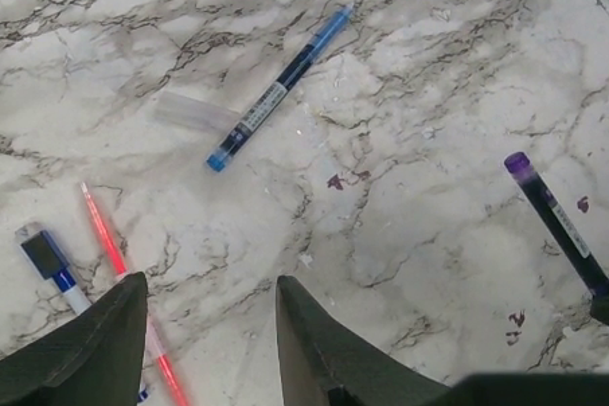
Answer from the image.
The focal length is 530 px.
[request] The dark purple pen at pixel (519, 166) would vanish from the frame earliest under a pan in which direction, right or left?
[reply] left
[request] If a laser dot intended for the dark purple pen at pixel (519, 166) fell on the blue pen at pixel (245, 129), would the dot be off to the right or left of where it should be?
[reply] left
